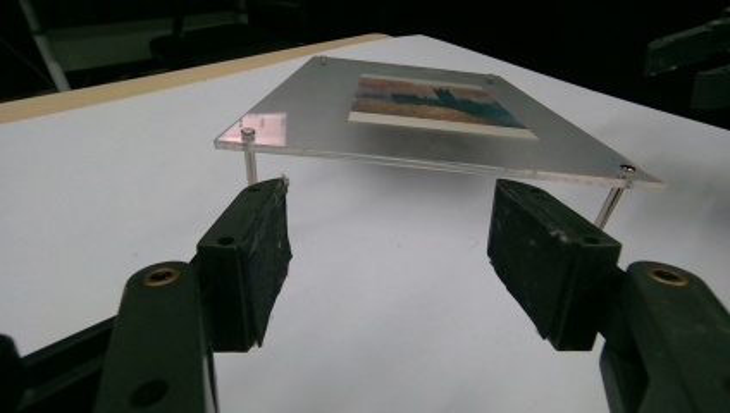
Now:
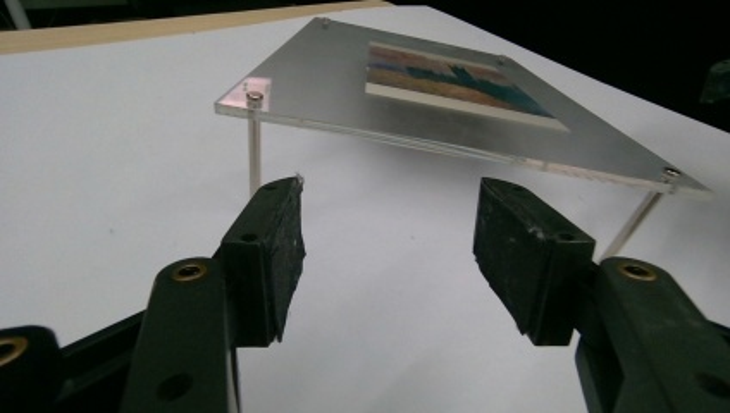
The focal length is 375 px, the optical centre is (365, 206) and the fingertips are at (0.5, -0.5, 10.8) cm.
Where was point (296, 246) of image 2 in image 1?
[281, 249]
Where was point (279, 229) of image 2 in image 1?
[259, 232]
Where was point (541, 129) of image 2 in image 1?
[513, 140]
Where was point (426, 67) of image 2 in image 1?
[410, 93]
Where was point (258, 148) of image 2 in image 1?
[255, 176]
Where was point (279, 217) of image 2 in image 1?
[260, 220]
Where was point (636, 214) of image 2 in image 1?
[603, 210]
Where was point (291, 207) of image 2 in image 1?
[275, 209]
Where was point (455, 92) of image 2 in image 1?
[433, 112]
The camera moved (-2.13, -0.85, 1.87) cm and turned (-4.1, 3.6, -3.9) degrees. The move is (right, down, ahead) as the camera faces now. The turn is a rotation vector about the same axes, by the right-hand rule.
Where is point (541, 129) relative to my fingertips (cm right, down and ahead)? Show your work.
Same point in image 1: (513, 140)
Lens distortion: small
With the camera's turn undone = (513, 140) rotated by (4.1, -3.6, 3.9) degrees = (493, 123)
Disparity in x = 493 - 541 = -48 px
Pixels from centre = 493 - 365 = 128 px
Depth = (focal length * move right - pixels from centre * move ahead) / disparity = (375 * (-2.13) - 128 * 1.87) / (-48) = (-798.75 - 239.36) / (-48) = -1038.11 / (-48) = 21.6 cm
Right of the camera = (x - centre x) * depth / focal length = (541 - 365) * 21.6 / 375 = 10.1 cm
Down from the camera = (y - centre y) * depth / focal length = (129 - 206) * 21.6 / 375 = -4.4 cm
Offset = (right, down, depth) - fingertips = (10.1, -4.4, 21.6) - (0.5, -0.5, 10.8) = (9.6, -3.9, 10.8) cm
Would the fingertips close on that exact spot? no
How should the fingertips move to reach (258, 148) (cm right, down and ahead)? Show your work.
Same point in image 1: (255, 176)
Lens distortion: small
With the camera's turn undone = (255, 176) rotated by (4.1, -3.6, 3.9) degrees = (231, 139)
Disparity in x = 231 - 258 = -27 px
Pixels from centre = 231 - 365 = -134 px
Depth = (focal length * move right - pixels from centre * move ahead) / disparity = (375 * (-2.13) - (-134) * 1.87) / (-27) = (-798.75 - (-250.58)) / (-27) = -548.17 / (-27) = 20.3 cm
Right of the camera = (x - centre x) * depth / focal length = (258 - 365) * 20.3 / 375 = -5.8 cm
Down from the camera = (y - centre y) * depth / focal length = (148 - 206) * 20.3 / 375 = -3.1 cm
Offset = (right, down, depth) - fingertips = (-5.8, -3.1, 20.3) - (0.5, -0.5, 10.8) = (-6.3, -2.6, 9.5) cm
Would the fingertips close on that exact spot? no
